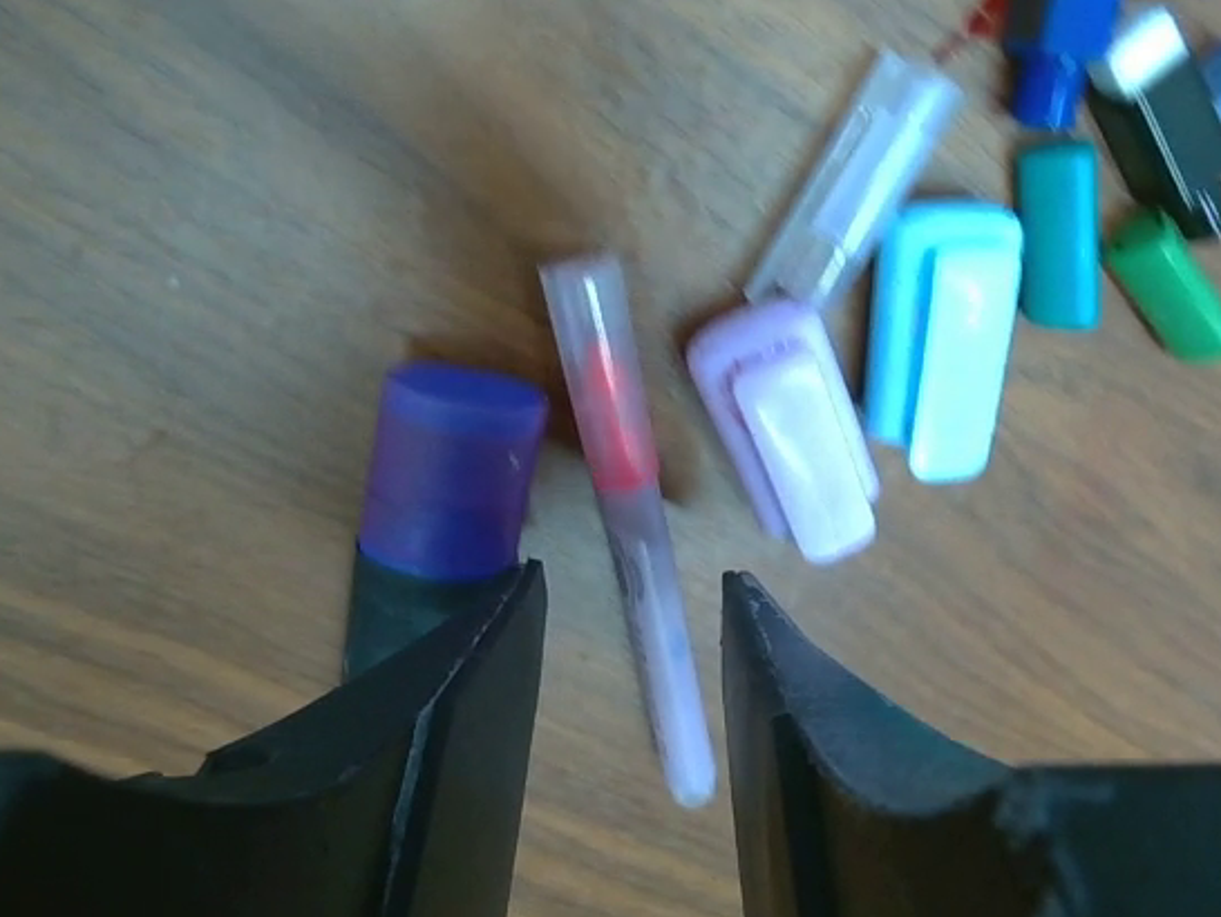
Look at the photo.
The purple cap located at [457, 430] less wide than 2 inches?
yes

